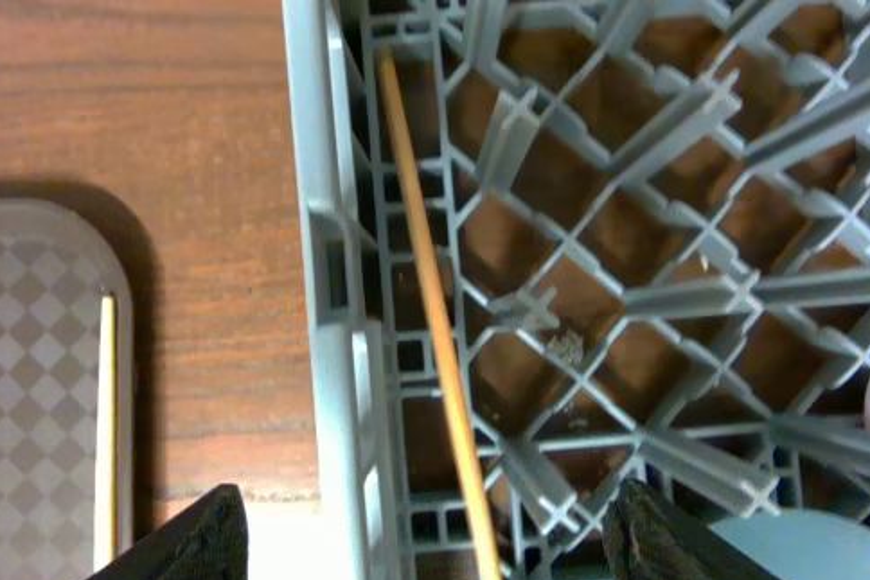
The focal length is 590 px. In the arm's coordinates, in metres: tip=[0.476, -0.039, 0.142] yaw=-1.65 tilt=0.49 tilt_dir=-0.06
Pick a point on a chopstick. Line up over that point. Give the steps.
Chopstick: pixel (462, 440)
Going straight down, the gripper lands at: (425, 429)
Error right in the picture ≈ 0.013 m
Error up in the picture ≈ 0.003 m
Picture right, in the arm's axes = (cos(yaw), sin(yaw)) = (cos(-1.65), sin(-1.65)) = (-0.079, -0.997)
Picture up, in the arm's axes = (-sin(yaw), cos(yaw)) = (0.997, -0.079)
Move = error right × picture right + error up × picture up = 0.013 × (-0.079, -0.997) + 0.003 × (0.997, -0.079) = (0.002, -0.013) m
Target = tip + move = (0.476, -0.039) + (0.002, -0.013) = (0.478, -0.052) m
Distance to move = √(0.002² + (-0.013)²) = 0.013 m
Lined up before moving (within 0.02 m)? 0.013 < 0.02, so yes
